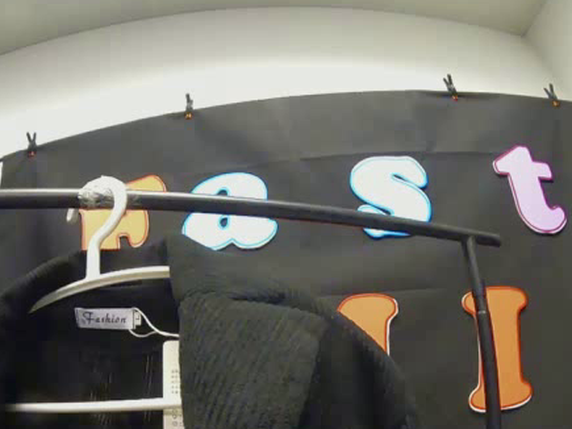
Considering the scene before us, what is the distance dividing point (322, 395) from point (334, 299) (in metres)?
0.74

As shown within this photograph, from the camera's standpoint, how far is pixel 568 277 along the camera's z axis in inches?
33.25

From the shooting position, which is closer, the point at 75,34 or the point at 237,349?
the point at 237,349

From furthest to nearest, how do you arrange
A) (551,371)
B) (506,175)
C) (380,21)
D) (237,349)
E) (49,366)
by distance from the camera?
1. (380,21)
2. (506,175)
3. (551,371)
4. (49,366)
5. (237,349)

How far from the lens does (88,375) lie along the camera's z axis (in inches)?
10.33

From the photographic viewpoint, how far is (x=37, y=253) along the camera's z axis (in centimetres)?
109.2

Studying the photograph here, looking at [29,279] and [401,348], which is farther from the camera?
[401,348]

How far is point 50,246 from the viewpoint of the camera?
110.5 centimetres

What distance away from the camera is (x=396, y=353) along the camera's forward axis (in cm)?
84.5

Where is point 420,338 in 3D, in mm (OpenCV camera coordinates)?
(302, 291, 851)

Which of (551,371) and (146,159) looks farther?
(146,159)

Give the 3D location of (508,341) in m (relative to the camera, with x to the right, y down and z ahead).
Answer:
(0.505, 0.280, 0.803)

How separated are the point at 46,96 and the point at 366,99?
4.722 feet

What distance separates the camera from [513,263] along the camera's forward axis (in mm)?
880

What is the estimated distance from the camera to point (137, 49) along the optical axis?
70.97 inches

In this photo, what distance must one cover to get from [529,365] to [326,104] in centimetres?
91.9

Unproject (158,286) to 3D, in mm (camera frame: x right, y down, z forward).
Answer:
(-89, 55, 279)

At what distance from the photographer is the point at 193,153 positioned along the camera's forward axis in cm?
116.7

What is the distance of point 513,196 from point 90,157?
1218 mm

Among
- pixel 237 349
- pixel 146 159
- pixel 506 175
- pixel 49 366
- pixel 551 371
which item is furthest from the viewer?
pixel 146 159

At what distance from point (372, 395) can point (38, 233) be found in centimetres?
122.4

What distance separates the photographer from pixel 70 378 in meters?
0.26

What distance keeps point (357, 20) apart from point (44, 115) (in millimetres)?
1575
